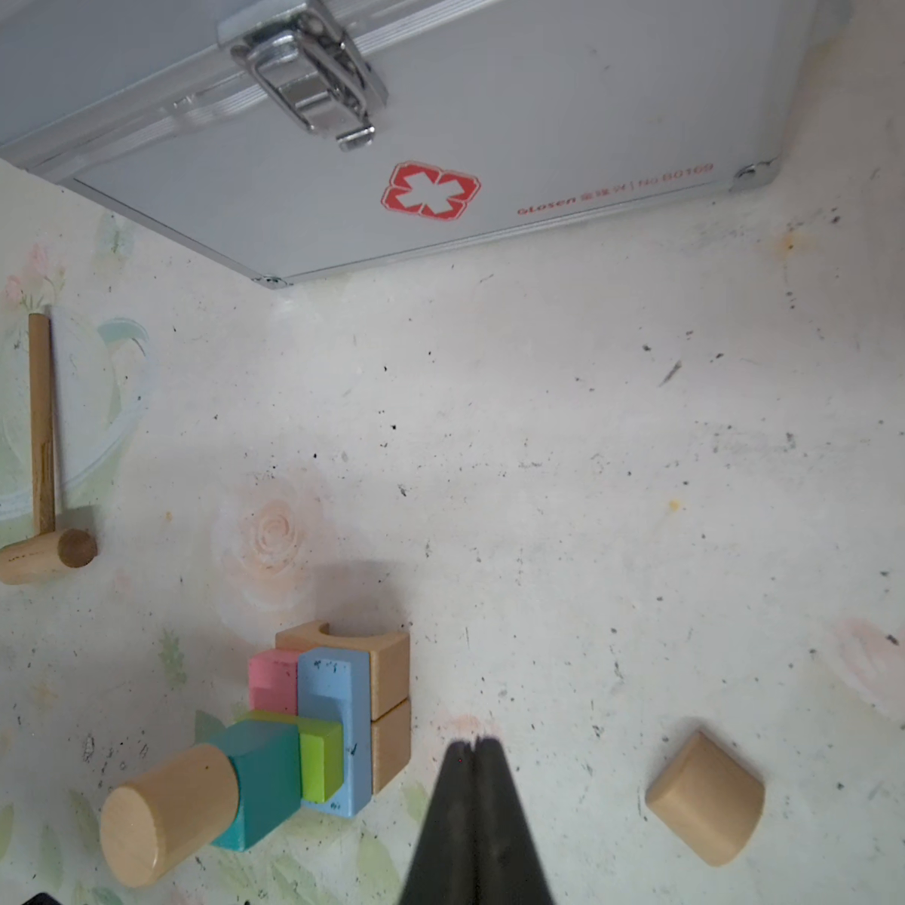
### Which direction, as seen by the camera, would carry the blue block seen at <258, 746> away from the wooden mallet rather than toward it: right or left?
right

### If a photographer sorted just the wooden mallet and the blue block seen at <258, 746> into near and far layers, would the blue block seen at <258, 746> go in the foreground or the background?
the foreground

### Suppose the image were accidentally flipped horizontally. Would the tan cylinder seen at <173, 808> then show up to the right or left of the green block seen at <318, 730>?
right

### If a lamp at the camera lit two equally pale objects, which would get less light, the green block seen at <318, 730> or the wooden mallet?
the wooden mallet

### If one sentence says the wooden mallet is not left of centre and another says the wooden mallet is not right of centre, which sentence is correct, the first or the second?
the second

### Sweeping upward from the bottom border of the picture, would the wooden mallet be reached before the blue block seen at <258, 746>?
no

